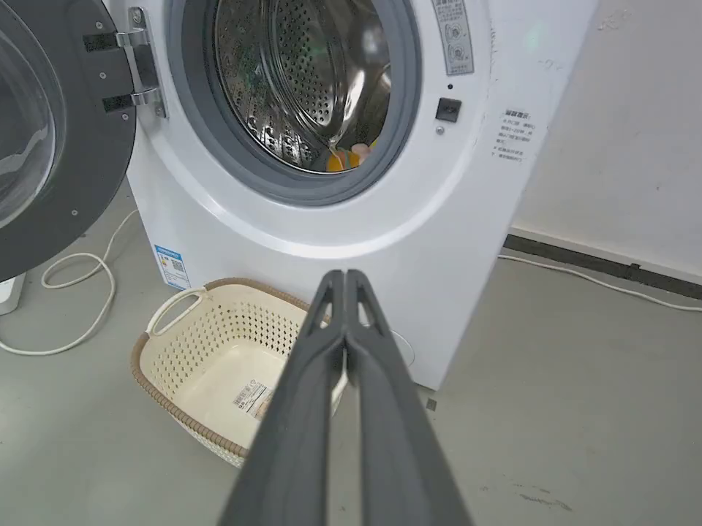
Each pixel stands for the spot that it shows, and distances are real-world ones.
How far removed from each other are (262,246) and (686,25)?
0.860m

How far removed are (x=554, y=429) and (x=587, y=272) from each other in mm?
493

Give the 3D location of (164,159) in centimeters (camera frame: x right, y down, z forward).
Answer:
(-29.8, -16.5, 55.5)

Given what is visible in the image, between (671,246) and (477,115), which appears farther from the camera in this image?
(671,246)

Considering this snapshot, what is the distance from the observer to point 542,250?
978 millimetres

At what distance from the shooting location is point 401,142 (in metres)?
0.417

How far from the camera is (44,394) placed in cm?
59.5

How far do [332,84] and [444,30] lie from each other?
1.633ft

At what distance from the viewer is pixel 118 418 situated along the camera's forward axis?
22.66 inches

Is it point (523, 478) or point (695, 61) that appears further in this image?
point (695, 61)

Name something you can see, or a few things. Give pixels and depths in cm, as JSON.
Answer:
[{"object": "cream perforated basket", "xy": [161, 343], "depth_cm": 55.2}]

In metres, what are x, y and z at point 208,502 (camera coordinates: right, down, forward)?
(-0.203, 0.343, 0.497)

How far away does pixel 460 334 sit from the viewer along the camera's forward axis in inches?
20.82

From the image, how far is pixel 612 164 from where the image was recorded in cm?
80.7

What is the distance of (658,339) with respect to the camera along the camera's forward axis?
79.5 cm

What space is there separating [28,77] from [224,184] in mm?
264

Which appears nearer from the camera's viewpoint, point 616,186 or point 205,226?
point 205,226

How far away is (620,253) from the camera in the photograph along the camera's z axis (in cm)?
90.6
